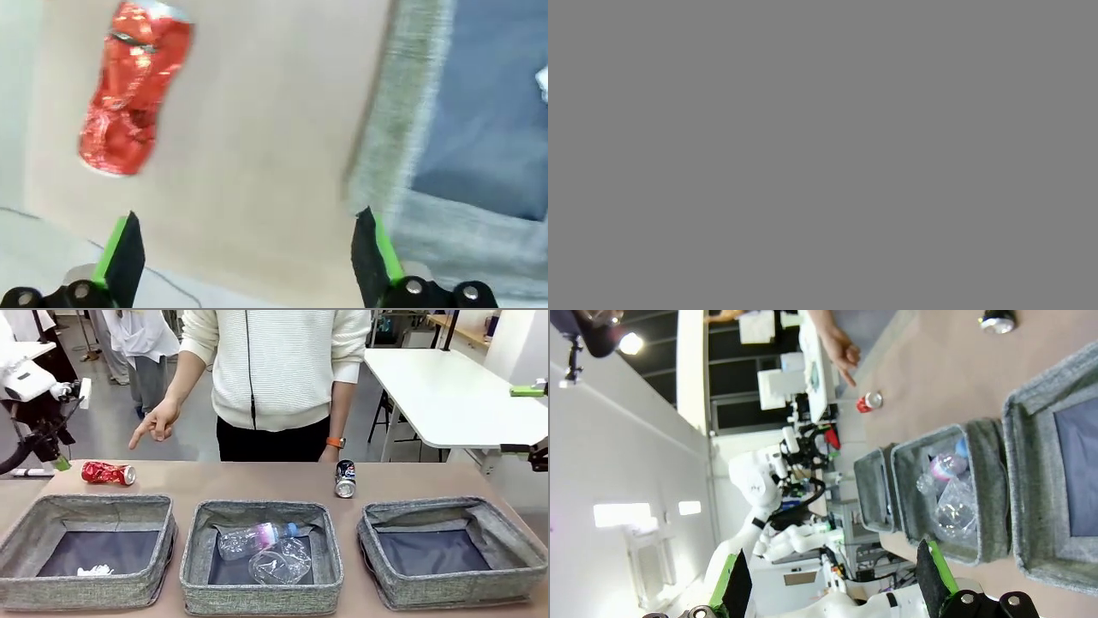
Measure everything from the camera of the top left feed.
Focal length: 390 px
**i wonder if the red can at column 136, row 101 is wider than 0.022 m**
Yes.

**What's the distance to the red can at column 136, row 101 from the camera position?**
0.258 m.

